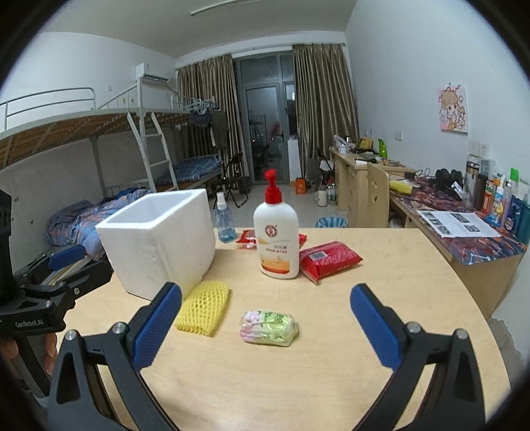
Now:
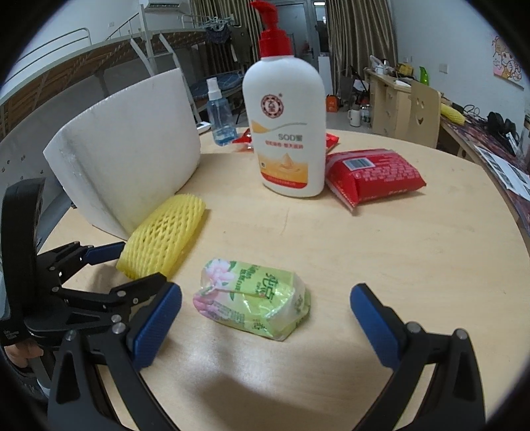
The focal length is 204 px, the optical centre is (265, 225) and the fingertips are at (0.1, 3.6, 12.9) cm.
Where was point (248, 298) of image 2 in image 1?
[270, 325]
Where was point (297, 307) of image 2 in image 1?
[293, 326]
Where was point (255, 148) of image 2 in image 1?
[259, 251]
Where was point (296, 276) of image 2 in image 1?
[290, 315]
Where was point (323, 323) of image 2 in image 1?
[307, 337]
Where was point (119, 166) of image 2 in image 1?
[177, 257]
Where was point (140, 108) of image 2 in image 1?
[188, 220]
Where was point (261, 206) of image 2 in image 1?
[263, 285]
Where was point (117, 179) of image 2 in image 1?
[176, 266]
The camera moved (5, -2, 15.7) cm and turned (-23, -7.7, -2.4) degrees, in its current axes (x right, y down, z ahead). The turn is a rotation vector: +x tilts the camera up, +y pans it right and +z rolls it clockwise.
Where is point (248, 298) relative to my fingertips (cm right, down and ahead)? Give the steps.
Match in image 1: (270, 325)
Lens distortion: too large to triangulate
Depth by eye ≈ 11.9 cm
Right of the camera ≈ -1.1 cm
Down from the camera ≈ 4.4 cm
Offset = (right, down, depth) − fingertips = (-1.1, 4.4, 11.9) − (0.1, 3.6, 12.9) = (-1.2, 0.8, -1.0) cm
Would the fingertips close on that exact spot? yes
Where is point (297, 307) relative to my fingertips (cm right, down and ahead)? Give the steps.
Match in image 1: (293, 326)
Lens distortion: too large to triangulate
Depth by eye ≈ 11.8 cm
Right of the camera ≈ 2.0 cm
Down from the camera ≈ 5.0 cm
Offset = (right, down, depth) − fingertips = (2.0, 5.0, 11.8) − (0.1, 3.6, 12.9) = (1.9, 1.4, -1.1) cm
Would the fingertips close on that exact spot? maybe
